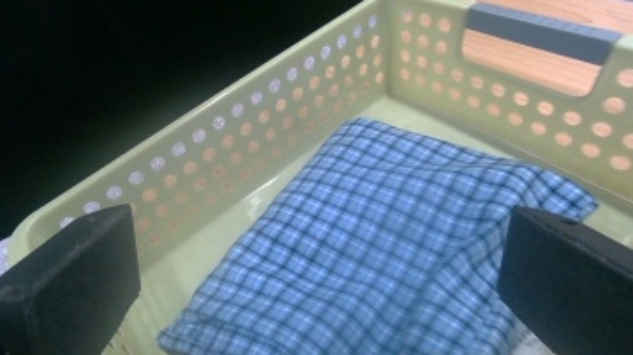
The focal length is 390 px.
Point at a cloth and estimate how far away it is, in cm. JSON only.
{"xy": [348, 316], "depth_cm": 17.4}
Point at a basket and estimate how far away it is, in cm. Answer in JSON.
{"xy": [382, 68], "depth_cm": 30.2}
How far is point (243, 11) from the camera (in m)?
1.008
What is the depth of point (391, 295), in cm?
18.7
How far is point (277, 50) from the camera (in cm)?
114.9
